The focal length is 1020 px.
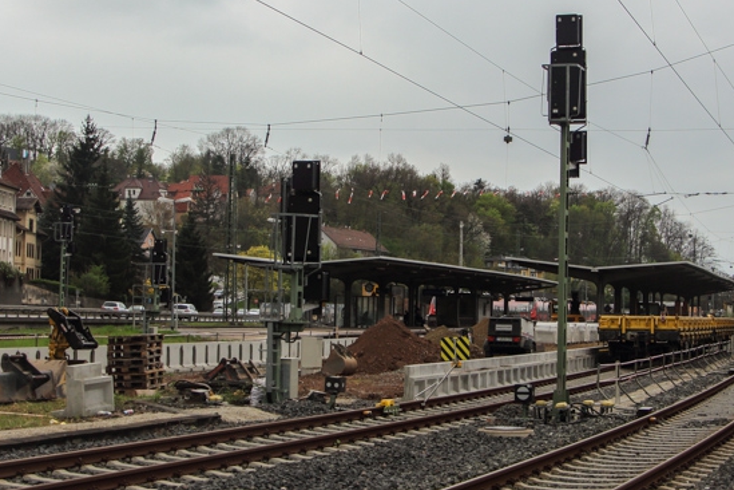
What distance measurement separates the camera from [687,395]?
1019 inches

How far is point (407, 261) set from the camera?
4352cm

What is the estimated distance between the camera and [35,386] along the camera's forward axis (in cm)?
2152

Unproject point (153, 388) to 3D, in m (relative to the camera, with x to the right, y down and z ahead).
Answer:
(-4.98, 3.36, 24.25)

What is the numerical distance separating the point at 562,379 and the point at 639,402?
19.1 feet

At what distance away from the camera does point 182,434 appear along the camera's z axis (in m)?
16.2

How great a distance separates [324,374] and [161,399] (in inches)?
382

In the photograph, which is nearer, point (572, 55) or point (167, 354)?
point (572, 55)

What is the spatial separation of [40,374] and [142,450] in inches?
342

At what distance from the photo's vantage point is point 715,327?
48.8 m

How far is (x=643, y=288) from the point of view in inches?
1924

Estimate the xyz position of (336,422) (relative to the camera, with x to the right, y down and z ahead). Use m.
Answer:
(-0.55, 3.21, 18.62)

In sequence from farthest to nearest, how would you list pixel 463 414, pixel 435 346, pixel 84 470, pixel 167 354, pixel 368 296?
pixel 368 296, pixel 435 346, pixel 167 354, pixel 463 414, pixel 84 470

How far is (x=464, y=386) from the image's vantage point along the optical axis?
25991 mm

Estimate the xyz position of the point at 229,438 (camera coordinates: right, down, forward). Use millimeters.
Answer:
(-2055, 2900, 15509)

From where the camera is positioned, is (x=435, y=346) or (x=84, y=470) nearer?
(x=84, y=470)

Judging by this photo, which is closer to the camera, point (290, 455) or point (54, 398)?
point (290, 455)

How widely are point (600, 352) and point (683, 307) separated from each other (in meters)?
15.9

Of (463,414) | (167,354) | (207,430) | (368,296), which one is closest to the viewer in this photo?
(207,430)

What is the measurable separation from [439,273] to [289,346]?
2584 centimetres

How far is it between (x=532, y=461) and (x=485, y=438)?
368cm

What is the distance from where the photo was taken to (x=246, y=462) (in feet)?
44.1

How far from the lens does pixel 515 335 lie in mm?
37054
